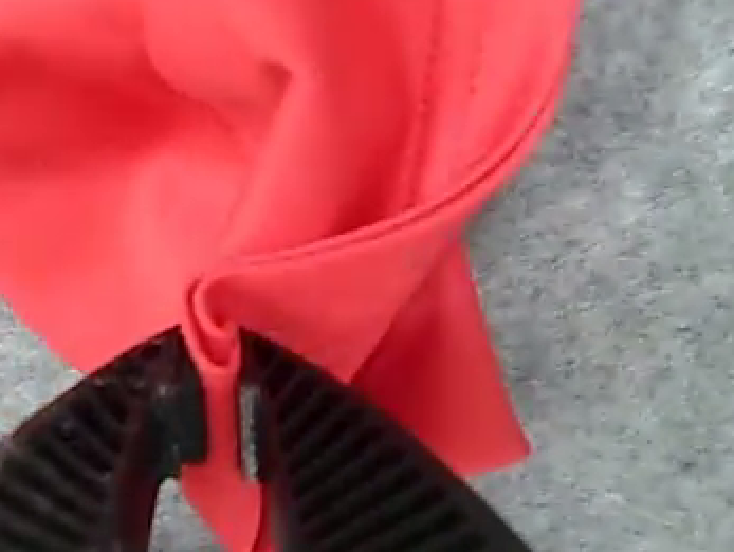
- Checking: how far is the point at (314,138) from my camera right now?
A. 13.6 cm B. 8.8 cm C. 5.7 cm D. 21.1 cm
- A
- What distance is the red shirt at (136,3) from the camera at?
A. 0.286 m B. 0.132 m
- B
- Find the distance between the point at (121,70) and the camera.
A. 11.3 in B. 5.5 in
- B
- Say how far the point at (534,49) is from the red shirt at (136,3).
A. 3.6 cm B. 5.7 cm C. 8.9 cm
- B
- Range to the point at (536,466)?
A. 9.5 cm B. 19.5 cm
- B
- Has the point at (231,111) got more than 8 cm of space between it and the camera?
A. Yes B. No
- A
